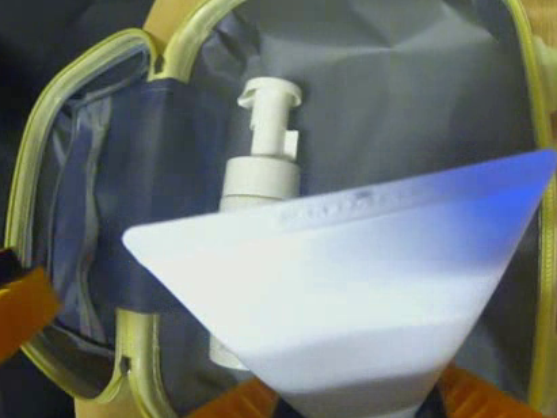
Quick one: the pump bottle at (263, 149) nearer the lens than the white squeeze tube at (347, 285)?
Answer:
no
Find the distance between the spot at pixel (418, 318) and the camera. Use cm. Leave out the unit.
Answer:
8.5
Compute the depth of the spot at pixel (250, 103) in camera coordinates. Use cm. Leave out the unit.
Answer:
27.4
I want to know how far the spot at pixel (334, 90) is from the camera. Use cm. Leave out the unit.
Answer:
26.6
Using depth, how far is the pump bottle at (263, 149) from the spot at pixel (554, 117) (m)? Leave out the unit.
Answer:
0.169
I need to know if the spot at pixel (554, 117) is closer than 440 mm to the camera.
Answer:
yes
